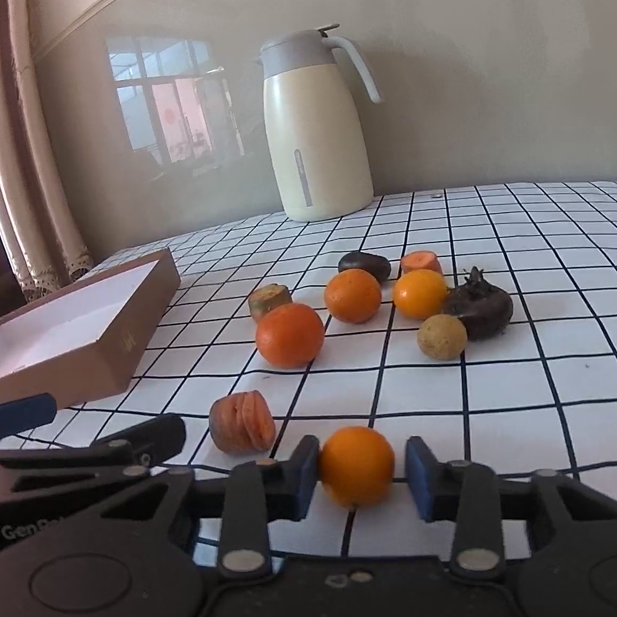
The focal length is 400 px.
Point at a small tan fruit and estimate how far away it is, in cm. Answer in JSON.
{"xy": [442, 337], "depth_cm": 21.3}
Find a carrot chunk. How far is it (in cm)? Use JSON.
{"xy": [242, 421], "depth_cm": 17.8}
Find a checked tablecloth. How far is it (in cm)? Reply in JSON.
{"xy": [613, 289], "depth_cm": 25.3}
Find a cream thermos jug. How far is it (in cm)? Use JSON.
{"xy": [319, 139], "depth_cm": 45.1}
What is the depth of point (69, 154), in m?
0.602
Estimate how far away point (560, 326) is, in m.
0.230
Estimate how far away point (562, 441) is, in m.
0.160
